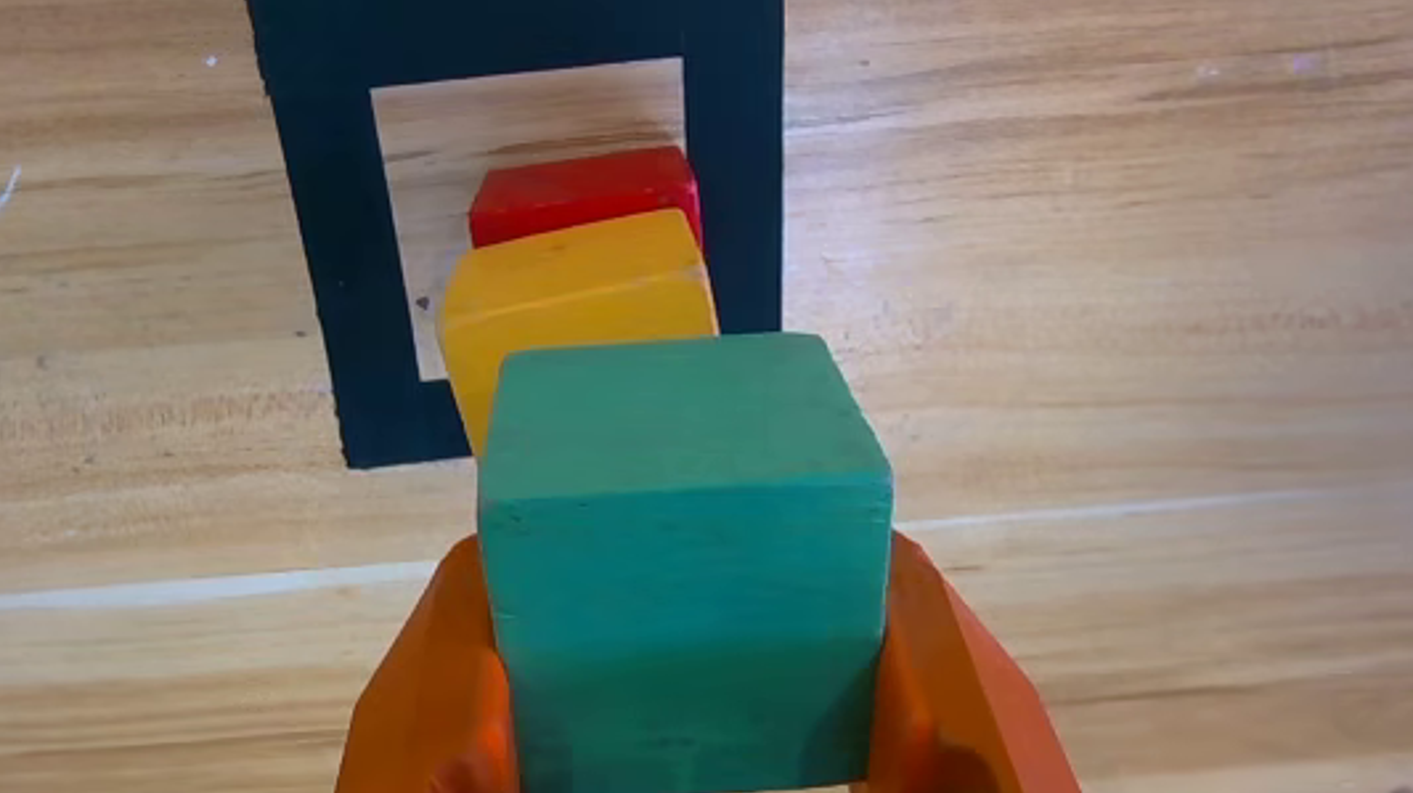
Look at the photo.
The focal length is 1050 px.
Switching sharp focus from the green block near 682,491 to the yellow cube near 624,279, should the focus distance move farther or nearer?
farther

Which of the yellow cube near 624,279 or the green block near 682,491 would a wiper moving downward from the image's top border reach sooner?
the yellow cube

If depth is the z coordinate along the optical axis, pointing away from the lens, is the depth of the green block near 682,491 higher than that of the yellow cube near 624,279?
no

